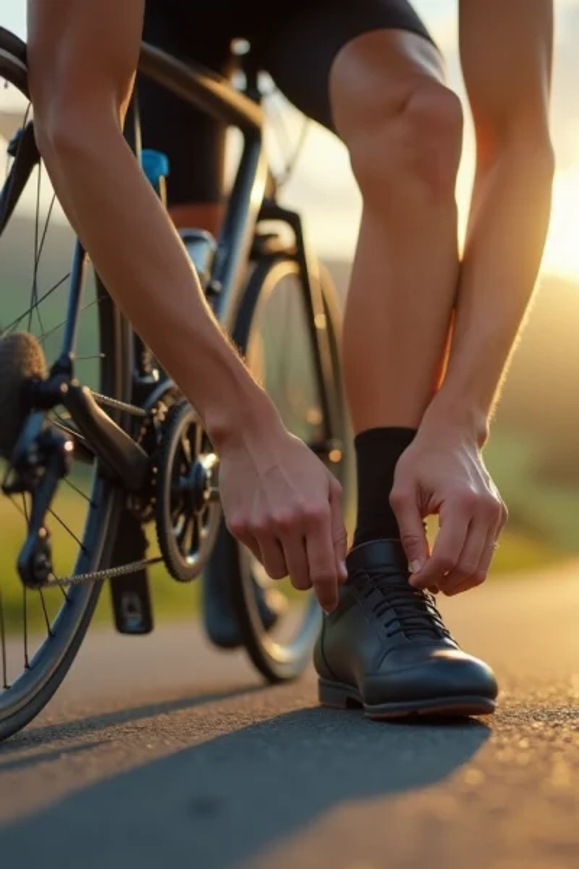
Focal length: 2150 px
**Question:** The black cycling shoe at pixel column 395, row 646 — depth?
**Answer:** 218.0 centimetres

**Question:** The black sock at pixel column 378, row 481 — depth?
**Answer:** 232.8 centimetres

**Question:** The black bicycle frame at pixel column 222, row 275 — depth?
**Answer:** 276.6 centimetres

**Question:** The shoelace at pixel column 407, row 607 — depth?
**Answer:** 222.3 centimetres

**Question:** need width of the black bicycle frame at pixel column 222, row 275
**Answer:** 52.5 centimetres

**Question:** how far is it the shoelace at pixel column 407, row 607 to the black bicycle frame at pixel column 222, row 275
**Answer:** 69.6 centimetres

